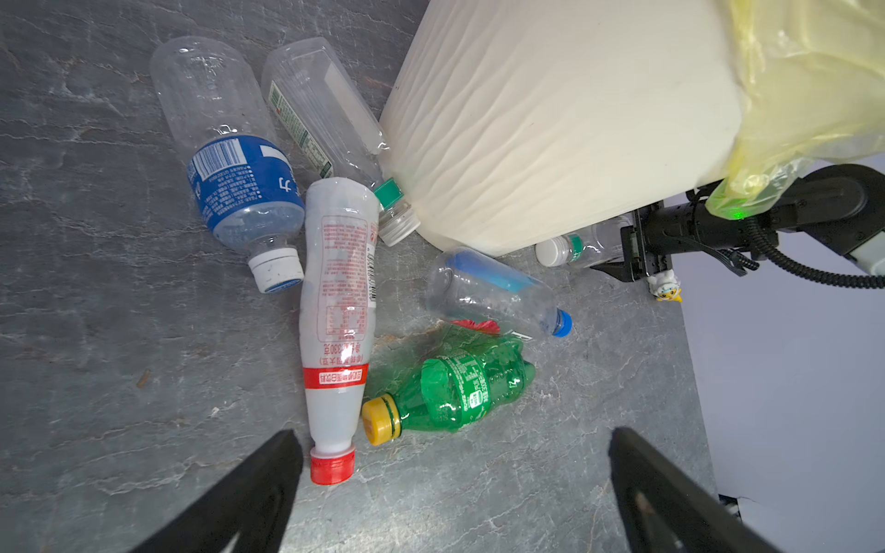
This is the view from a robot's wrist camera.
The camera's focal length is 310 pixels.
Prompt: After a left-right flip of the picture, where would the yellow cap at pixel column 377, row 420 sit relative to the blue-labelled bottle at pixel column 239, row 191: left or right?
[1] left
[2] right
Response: 1

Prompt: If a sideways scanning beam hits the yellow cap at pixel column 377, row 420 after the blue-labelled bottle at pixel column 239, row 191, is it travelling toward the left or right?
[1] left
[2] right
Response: 2

